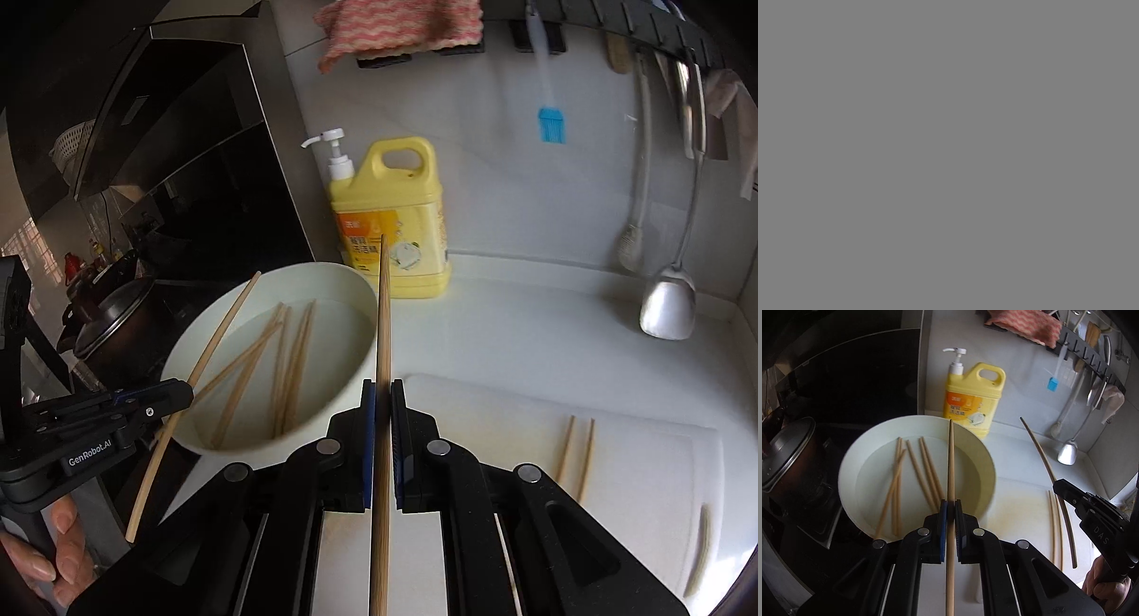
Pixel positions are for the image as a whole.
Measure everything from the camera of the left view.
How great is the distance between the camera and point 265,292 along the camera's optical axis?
1.363 ft

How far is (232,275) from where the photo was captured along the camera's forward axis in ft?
1.874

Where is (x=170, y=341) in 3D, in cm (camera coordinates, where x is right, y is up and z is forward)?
(-32.2, -2.7, 36.1)

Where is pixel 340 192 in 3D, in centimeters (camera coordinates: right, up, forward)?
(-4.9, 16.0, 32.8)

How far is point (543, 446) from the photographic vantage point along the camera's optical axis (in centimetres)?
20.9

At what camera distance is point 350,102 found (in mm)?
317

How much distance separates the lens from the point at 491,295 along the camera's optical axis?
1.264 ft

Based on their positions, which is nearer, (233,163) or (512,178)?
(512,178)

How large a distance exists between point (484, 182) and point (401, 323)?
218 mm

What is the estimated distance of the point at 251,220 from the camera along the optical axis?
0.431m

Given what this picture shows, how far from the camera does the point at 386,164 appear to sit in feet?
1.093

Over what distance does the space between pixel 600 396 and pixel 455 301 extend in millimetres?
228

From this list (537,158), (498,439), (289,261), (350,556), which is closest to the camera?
(350,556)

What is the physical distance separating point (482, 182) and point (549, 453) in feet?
1.062

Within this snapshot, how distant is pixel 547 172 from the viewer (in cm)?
28.5

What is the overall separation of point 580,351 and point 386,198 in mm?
287

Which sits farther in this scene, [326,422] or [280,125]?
[280,125]
